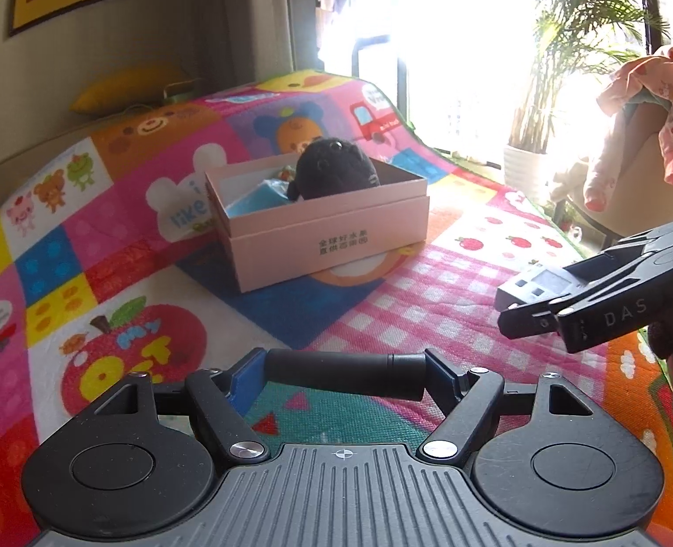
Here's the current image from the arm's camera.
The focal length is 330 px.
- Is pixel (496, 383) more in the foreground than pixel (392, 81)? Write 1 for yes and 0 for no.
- 1
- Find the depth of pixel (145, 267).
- Roughly 12.5 inches.
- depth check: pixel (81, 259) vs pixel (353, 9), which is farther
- Pixel (353, 9).
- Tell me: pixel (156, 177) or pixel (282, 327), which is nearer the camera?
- Pixel (282, 327).
